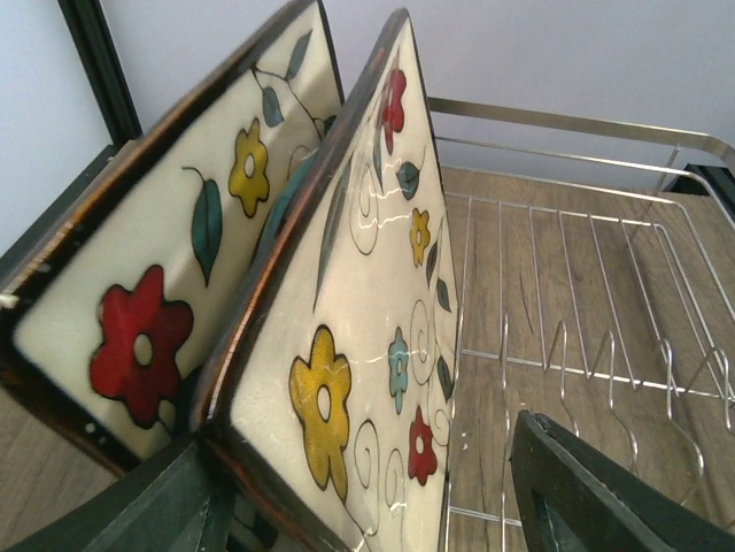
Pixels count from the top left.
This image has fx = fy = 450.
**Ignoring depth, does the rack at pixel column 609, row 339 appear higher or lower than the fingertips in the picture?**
Higher.

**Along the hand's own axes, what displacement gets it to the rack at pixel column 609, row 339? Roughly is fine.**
Right by 20 cm, down by 13 cm and forward by 25 cm.

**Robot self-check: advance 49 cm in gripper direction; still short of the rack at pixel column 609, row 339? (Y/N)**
N.

